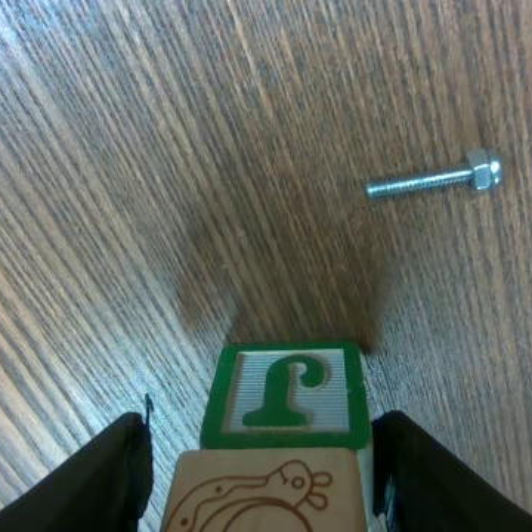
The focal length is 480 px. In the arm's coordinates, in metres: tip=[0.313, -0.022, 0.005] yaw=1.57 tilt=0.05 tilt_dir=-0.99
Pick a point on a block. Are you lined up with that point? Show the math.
Block: at (244, 489)
Going straight down, the gripper lands at: (265, 376)
Gap right in the picture ~ -0.002 m
Gap up in the picture ~ 0.011 m, after correcting for the viewing angle (in raw pixels, the point is below the landing spot)
Picture right, in the arm's axes = (cos(yaw), sin(yaw)) = (cos(1.57), sin(1.57)) = (0.001, 1.000)
Picture up, in the arm's axes = (-sin(yaw), cos(yaw)) = (-1.000, 0.001)
Move = gap right * picture right + gap up * picture up = -0.002 * (0.001, 1.000) + 0.011 * (-1.000, 0.001) = (-0.011, -0.002) m
Target = tip + move = (0.313, -0.022) + (-0.011, -0.002) = (0.302, -0.024) m
Length of the move = sqrt((-0.011)**2 + (-0.002)**2) = 0.011 m
Lined up (within 0.02 m)? 0.011 < 0.02, so yes
